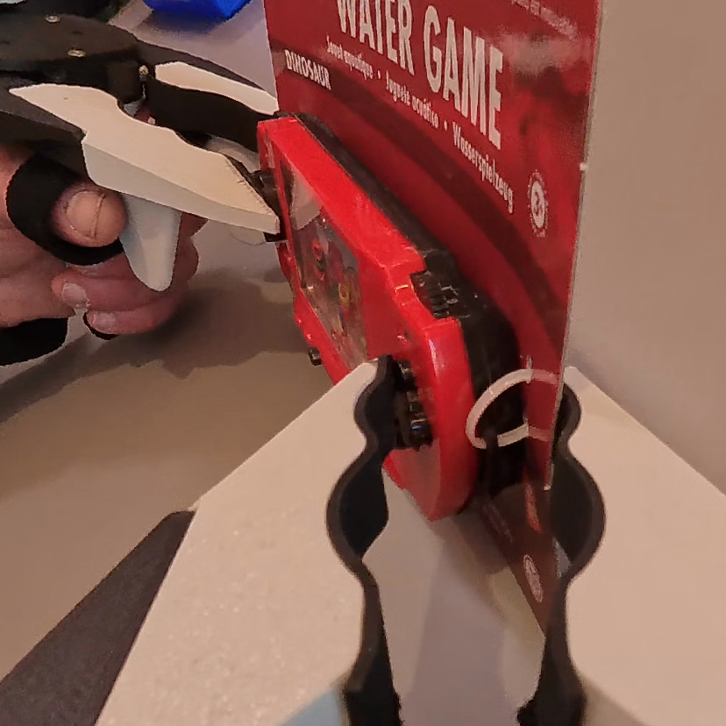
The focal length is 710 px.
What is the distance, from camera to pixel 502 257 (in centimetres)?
12.9

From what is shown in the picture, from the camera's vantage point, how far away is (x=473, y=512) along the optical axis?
0.203 m

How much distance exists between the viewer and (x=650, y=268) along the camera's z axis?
225mm

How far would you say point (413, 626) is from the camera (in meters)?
0.191

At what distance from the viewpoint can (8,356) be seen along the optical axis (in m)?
0.394

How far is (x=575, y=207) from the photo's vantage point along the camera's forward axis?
0.329 ft

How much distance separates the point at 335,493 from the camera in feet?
0.315

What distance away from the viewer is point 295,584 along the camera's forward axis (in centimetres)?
8.1

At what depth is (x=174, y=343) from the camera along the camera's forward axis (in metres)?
0.358
